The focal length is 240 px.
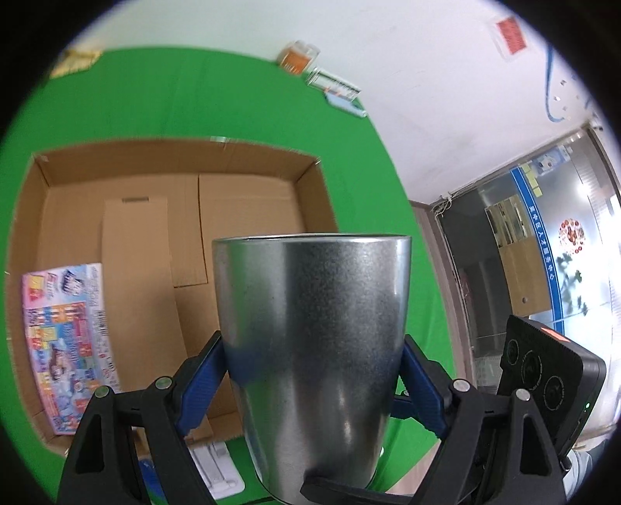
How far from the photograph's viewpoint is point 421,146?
42.26 inches

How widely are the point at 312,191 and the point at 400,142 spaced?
95.5 cm

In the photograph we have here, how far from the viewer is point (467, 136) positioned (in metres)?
0.992

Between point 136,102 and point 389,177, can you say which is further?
point 389,177

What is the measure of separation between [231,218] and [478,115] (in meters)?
1.298

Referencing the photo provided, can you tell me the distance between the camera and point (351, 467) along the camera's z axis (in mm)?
83

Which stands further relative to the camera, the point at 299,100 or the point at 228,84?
the point at 299,100

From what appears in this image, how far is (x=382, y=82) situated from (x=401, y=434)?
3.450 ft

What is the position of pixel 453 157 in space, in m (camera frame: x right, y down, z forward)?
(0.898, -0.694, 1.189)

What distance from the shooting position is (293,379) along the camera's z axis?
72 millimetres

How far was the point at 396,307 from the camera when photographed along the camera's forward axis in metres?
0.078

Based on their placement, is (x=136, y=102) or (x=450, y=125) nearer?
(x=136, y=102)

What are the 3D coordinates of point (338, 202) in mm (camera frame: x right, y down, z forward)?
(54, -123, 439)

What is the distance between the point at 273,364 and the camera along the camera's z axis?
0.238 ft

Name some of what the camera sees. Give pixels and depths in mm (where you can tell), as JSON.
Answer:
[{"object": "colourful printed sheet", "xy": [65, 345]}, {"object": "blue band", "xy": [541, 241]}, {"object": "cardboard box", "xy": [240, 155], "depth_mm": 284}]

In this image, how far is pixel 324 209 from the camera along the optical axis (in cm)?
34.5

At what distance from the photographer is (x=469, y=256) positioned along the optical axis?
188.4 cm

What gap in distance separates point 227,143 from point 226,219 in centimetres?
10.0
